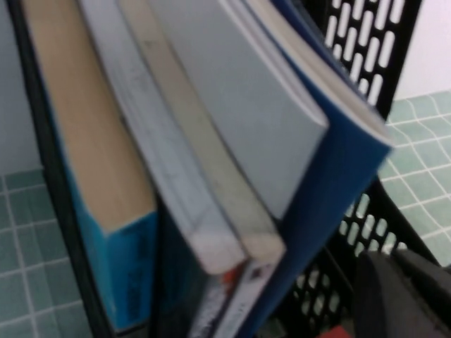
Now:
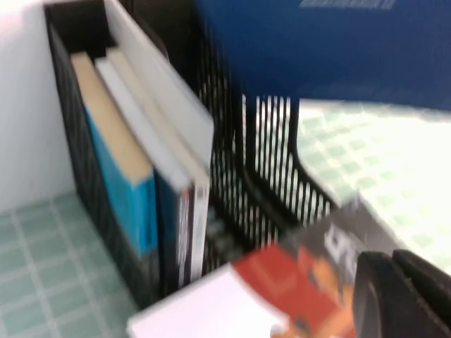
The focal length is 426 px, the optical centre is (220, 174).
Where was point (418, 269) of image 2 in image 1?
on the gripper
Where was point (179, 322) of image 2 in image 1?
out of view
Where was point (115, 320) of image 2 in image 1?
out of view
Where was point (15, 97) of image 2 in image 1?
out of view
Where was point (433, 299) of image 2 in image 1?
on the gripper
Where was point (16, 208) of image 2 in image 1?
out of view
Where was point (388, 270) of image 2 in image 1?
on the gripper
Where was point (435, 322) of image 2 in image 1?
on the gripper
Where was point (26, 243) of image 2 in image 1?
out of view
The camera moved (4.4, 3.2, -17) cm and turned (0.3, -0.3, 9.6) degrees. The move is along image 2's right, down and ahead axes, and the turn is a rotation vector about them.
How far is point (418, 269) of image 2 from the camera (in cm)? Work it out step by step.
Same point in image 1: it moves with the camera, so can't triangulate
Depth ≈ 9.8 cm
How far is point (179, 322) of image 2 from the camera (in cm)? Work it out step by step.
Same point in image 1: out of view, so can't triangulate
Depth ≈ 34.5 cm
